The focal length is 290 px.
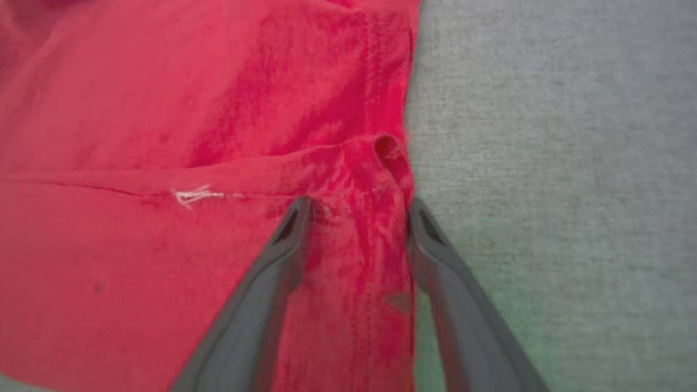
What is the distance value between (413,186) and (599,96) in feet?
0.263

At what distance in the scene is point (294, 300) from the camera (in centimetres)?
10.0

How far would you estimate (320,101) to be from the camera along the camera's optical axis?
4.47 inches

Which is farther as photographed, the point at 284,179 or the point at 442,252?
the point at 284,179

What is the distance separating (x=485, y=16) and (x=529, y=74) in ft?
0.116

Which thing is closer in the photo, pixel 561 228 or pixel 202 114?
pixel 561 228

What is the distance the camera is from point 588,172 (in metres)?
0.096

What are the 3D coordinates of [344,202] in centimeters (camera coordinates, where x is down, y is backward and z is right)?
(0.2, -10.6, -0.2)

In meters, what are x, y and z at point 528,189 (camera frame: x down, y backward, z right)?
(-0.002, -0.098, 0.063)

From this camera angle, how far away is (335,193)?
0.353 feet

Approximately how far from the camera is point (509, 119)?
0.106 metres

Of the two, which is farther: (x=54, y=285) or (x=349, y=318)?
(x=54, y=285)

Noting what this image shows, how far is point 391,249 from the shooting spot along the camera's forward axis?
0.098 meters

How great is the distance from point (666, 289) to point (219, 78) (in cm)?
18.8

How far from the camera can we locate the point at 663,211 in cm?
8.9

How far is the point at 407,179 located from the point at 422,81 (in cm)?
4.5

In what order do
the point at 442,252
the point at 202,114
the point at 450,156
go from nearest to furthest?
the point at 442,252 → the point at 450,156 → the point at 202,114

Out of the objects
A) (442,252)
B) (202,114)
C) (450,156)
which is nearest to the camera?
(442,252)

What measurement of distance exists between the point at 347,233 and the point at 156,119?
0.359 ft

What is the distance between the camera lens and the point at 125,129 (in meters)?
0.138

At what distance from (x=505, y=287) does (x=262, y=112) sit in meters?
0.114

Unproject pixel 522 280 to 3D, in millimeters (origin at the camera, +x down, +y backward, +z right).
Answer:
(27, -91, 57)

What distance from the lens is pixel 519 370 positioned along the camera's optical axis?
5.4 cm
